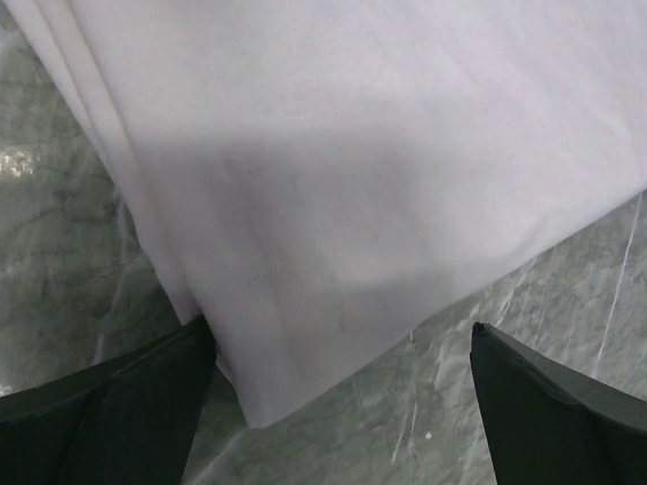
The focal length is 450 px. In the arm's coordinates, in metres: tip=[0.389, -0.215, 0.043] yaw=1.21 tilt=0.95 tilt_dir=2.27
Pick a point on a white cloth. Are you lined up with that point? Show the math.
White cloth: pixel (330, 168)
Spot straight below the gripper: (340, 330)
Gap right in the image ≈ -0.005 m
Gap up in the image ≈ 0.053 m
Image right, in the arm's axes = (cos(yaw), sin(yaw)) = (cos(1.21), sin(1.21)) = (0.353, 0.936)
Image up, in the arm's axes = (-sin(yaw), cos(yaw)) = (-0.936, 0.353)
Move = gap right × image right + gap up × image up = -0.005 × (0.353, 0.936) + 0.053 × (-0.936, 0.353) = (-0.051, 0.014) m
New position = tip + move = (0.389, -0.215) + (-0.051, 0.014) = (0.338, -0.201) m
Distance to move = √((-0.051)² + 0.014²) = 0.053 m
Lined up (within 0.02 m)? 0.053 ≥ 0.02, so no
